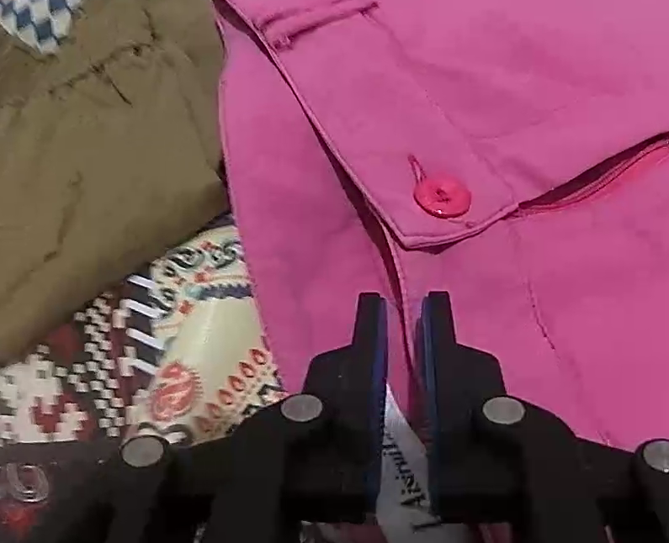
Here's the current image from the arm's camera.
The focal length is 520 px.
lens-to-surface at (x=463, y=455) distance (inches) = 3
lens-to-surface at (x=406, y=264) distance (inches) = 6
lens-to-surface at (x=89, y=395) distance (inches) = 6
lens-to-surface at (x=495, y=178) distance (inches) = 6
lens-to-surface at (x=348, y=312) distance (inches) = 6
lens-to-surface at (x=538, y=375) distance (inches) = 5
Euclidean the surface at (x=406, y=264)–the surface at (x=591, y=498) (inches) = 3
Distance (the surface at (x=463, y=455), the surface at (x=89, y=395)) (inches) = 5
